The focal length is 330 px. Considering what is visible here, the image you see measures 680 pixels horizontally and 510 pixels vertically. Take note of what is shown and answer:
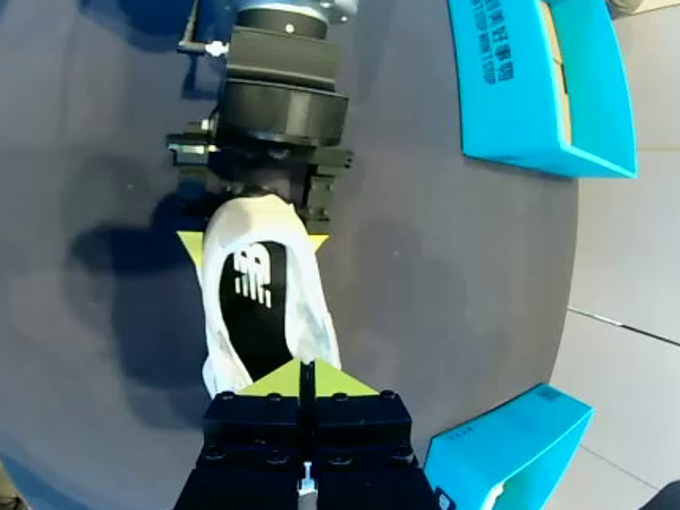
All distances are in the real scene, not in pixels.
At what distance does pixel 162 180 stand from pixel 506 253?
43.9cm

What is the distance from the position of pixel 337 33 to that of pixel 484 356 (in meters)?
0.471

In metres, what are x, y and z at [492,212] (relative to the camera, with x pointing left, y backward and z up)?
(-0.206, -0.412, 0.055)

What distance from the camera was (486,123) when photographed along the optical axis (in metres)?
0.334

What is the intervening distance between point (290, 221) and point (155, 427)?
279mm

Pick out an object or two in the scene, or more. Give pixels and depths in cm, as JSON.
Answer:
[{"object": "insole", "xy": [256, 294], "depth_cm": 26.9}]

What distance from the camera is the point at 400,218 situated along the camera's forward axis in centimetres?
35.6

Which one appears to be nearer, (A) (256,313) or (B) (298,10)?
(B) (298,10)

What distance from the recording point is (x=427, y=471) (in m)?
0.448

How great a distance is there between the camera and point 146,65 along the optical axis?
9.05 inches

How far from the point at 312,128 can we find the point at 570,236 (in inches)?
22.42

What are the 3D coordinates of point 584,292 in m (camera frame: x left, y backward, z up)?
(-0.633, -0.687, -0.105)

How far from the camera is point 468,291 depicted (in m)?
0.416

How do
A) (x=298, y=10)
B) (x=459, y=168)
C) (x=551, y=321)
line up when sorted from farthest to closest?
(x=551, y=321) → (x=459, y=168) → (x=298, y=10)

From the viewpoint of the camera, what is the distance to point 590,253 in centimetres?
65.9

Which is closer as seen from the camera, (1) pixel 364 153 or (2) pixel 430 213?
(1) pixel 364 153

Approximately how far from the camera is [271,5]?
0.150 meters

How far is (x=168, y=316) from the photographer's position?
277mm
